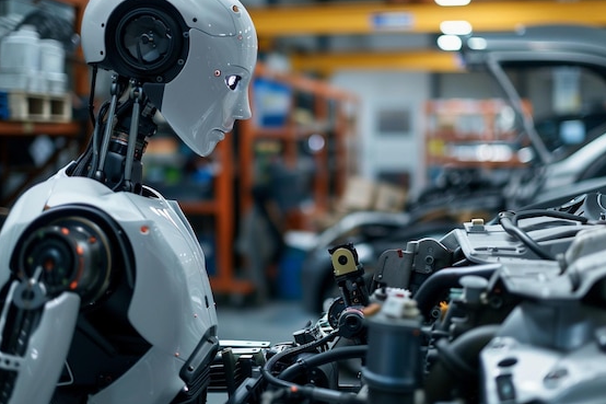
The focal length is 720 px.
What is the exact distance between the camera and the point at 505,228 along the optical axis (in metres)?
2.09

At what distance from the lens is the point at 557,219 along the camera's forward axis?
7.48ft

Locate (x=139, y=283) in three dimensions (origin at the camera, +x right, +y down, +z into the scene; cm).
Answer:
(-44, 22, 196)

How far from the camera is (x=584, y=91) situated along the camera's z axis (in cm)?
1722

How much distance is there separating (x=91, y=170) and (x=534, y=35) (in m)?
4.40

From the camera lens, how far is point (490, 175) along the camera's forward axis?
1067 centimetres

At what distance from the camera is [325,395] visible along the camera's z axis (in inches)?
72.3

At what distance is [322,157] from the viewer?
41.5ft

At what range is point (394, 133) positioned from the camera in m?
19.7

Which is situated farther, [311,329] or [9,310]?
[311,329]

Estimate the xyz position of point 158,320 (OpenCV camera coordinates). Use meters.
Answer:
(-0.40, 0.33, 2.01)

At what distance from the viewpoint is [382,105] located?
19.7m

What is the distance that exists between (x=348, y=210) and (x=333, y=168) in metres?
3.33

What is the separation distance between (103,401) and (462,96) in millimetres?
18157

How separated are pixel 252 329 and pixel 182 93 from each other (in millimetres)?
4847

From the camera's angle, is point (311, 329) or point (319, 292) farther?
point (319, 292)

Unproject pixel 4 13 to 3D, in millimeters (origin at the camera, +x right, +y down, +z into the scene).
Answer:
(-2027, -1280, 4924)

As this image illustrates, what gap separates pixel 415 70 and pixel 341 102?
5.50 meters

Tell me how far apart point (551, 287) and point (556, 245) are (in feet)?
1.35

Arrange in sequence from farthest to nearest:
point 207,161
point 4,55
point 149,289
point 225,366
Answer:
1. point 207,161
2. point 4,55
3. point 225,366
4. point 149,289

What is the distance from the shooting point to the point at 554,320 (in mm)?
1578

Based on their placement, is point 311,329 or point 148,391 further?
point 311,329

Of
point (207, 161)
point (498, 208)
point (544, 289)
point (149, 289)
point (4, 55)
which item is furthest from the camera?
point (207, 161)
